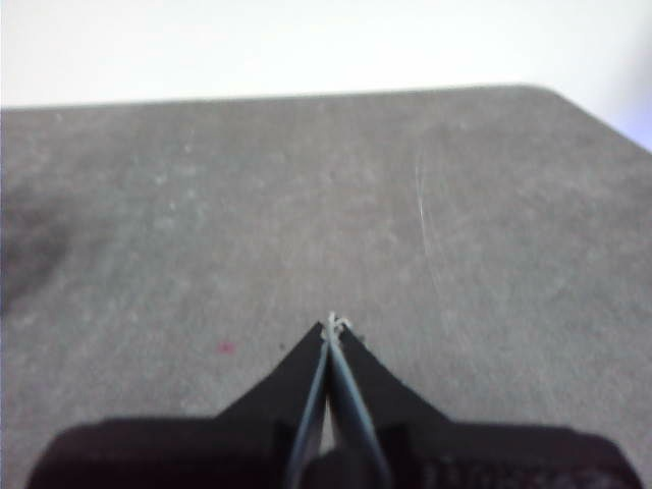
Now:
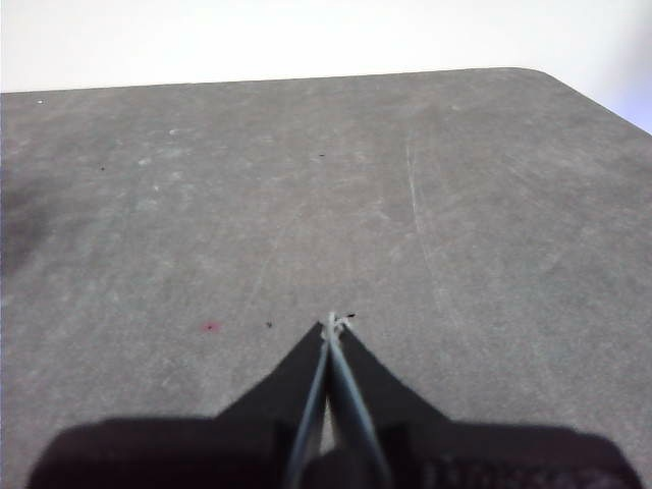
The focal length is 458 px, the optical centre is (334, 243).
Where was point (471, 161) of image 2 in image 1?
[479, 181]
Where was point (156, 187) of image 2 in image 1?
[172, 206]
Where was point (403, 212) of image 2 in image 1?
[412, 233]
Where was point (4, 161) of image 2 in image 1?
[26, 178]
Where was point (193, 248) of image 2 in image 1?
[208, 268]
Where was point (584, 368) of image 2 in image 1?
[588, 394]
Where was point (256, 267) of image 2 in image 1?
[269, 288]
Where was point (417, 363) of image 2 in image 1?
[425, 387]
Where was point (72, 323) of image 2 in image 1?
[94, 343]
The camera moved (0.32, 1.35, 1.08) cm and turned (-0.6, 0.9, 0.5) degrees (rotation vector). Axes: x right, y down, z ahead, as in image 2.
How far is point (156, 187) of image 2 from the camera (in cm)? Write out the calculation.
In image 1: (172, 206)
Lens distortion: small
Without the rotation = (172, 206) rotated by (0.6, -0.9, -0.5) degrees = (163, 202)
Parallax in y = 202 - 187 = 15 px
Pixels from centre = 202 - 243 = -41 px
Depth = (focal length * move down - pixels from centre * move ahead) / parallax = (458 * 1.35 - (-41) * 1.08) / 15 = (618.3 - (-44.28)) / 15 = 662.58 / 15 = 44.2 cm
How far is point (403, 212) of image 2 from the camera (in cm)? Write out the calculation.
In image 1: (412, 233)
Lens distortion: small
Without the rotation = (412, 233) rotated by (0.6, -0.9, -0.5) degrees = (405, 228)
Parallax in y = 228 - 212 = 16 px
Pixels from centre = 228 - 243 = -15 px
Depth = (focal length * move down - pixels from centre * move ahead) / parallax = (458 * 1.35 - (-15) * 1.08) / 16 = (618.3 - (-16.2)) / 16 = 634.5 / 16 = 39.7 cm
